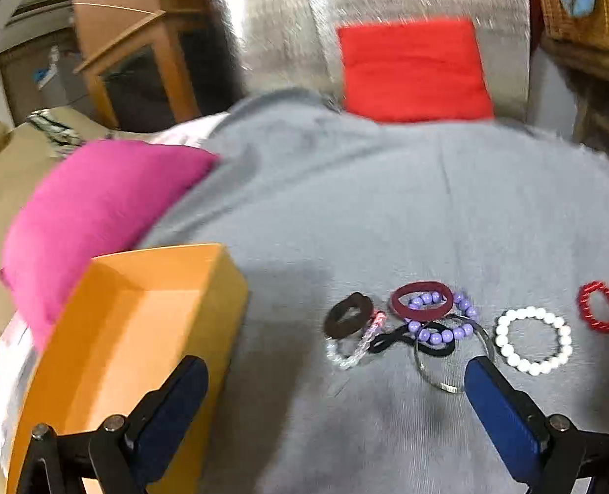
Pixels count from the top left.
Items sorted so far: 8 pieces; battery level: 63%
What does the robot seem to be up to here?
Picking up bracelets and bands

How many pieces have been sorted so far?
8 pieces

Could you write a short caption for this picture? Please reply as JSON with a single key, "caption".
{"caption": "A robot gripper above a grey cloth scattered with bracelets and bands, beside an open container"}

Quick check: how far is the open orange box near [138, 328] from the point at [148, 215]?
17.5 centimetres

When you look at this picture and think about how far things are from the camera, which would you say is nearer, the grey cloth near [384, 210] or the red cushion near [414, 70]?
The grey cloth

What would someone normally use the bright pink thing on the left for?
It's a cushion, normally used for resting or leaning on comfortably.

